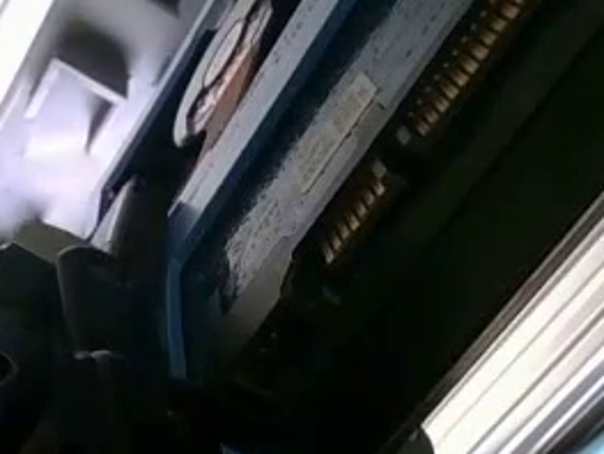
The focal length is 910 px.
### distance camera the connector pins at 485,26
The distance between the lens and the connector pins at 485,26 is 0.101 meters.

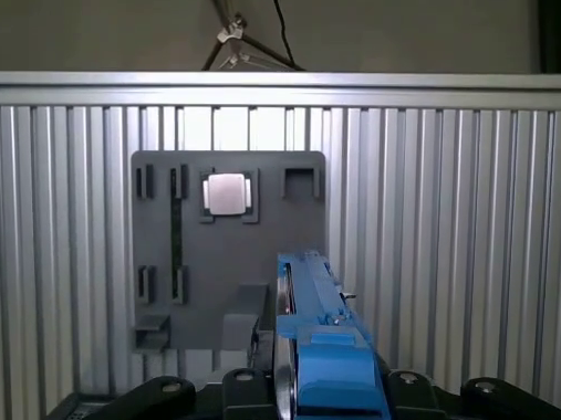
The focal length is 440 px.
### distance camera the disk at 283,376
The distance between the lens and the disk at 283,376 is 0.119 meters.

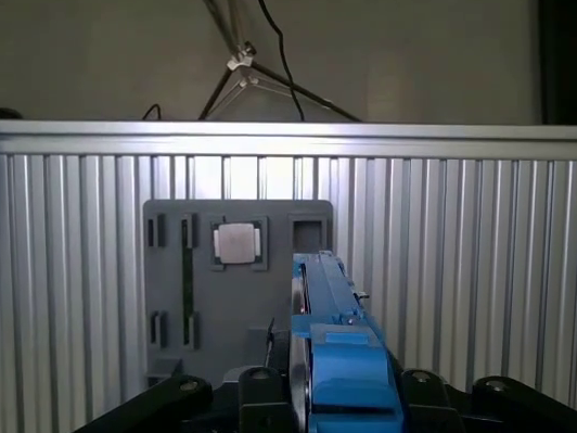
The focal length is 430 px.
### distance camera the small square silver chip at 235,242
The distance between the lens and the small square silver chip at 235,242 is 0.453 meters.

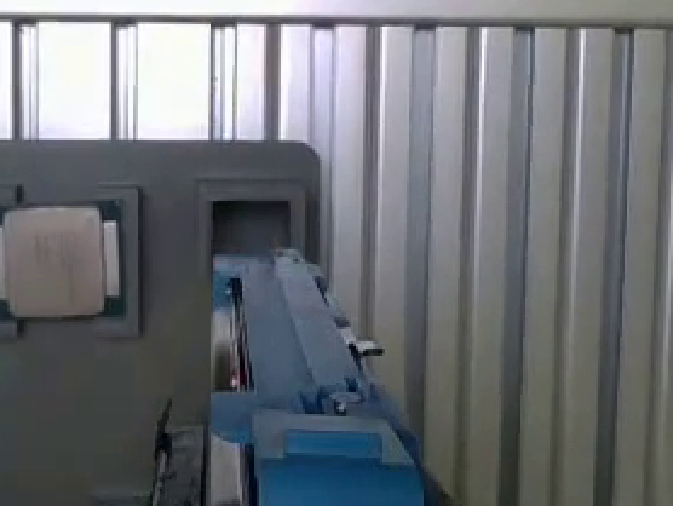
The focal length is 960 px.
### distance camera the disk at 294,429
The distance between the lens and the disk at 294,429 is 0.124 meters.

